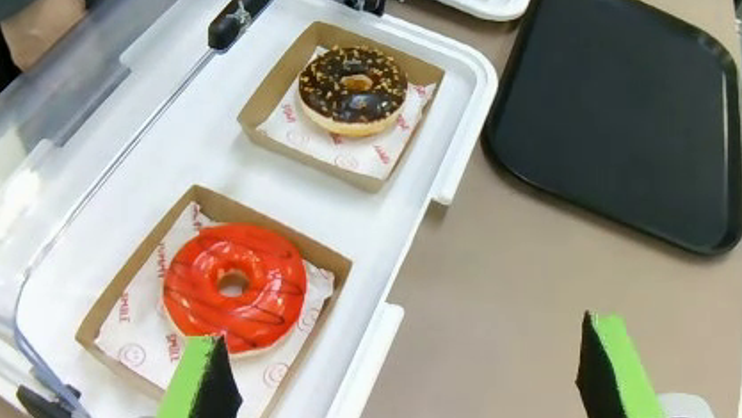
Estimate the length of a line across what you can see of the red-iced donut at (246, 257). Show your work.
True size ≈ 9.1 cm
Opposite edges: (173, 261), (300, 312)
Size in pixels = √((300 − 173)² + (312 − 261)²) = 137 px
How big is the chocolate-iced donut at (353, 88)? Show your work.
True size ≈ 9.2 cm
Opposite edges: (299, 91), (406, 91)
Size in pixels = 406 − 299 = 107 px
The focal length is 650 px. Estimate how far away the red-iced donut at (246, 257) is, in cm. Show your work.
Depth = focal length × true size / size in pixels = 650 × 9.1 / 137 = 43.2 cm
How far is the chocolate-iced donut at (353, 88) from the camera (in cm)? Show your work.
Depth = focal length × true size / size in pixels = 650 × 9.2 / 107 = 55.9 cm
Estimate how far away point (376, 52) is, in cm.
58.0
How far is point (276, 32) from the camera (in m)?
0.607
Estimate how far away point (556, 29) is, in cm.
68.5
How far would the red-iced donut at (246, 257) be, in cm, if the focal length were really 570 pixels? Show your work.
Depth = focal length × true size / size in pixels = 570 × 9.1 / 137 = 37.9 cm
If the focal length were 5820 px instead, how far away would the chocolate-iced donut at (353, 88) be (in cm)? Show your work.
Depth = focal length × true size / size in pixels = 5820 × 9.2 / 107 = 500.4 cm
